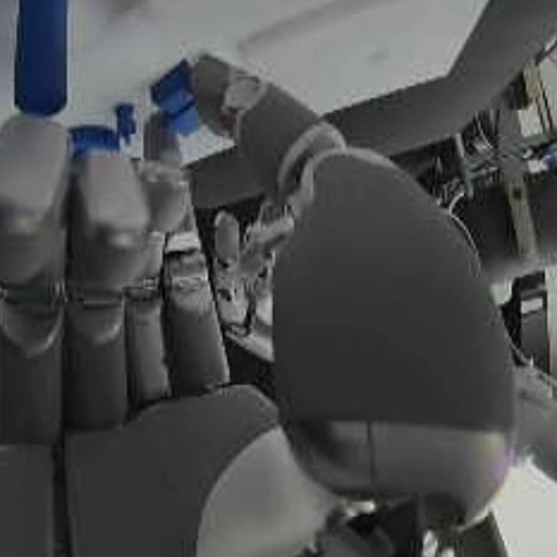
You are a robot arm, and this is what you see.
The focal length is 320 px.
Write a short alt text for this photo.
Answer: Close-up of a grey robotic hand near blue objects on a light surface.
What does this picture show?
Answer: A grey robotic hand is seen up close, with several blue objects on a pale surface beyond its fingertips.
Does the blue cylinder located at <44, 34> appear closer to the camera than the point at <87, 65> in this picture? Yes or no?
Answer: Yes
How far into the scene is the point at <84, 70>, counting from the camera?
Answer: Around 13.4cm
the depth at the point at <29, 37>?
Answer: Around 6.1cm
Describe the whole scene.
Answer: A grey robotic hand with jointed fingers and a large thumb fills most of the view. Beyond the fingertips, a few blue pieces sit on a pale surface with a dark edge. Cables and other equipment clutter the background on the right.
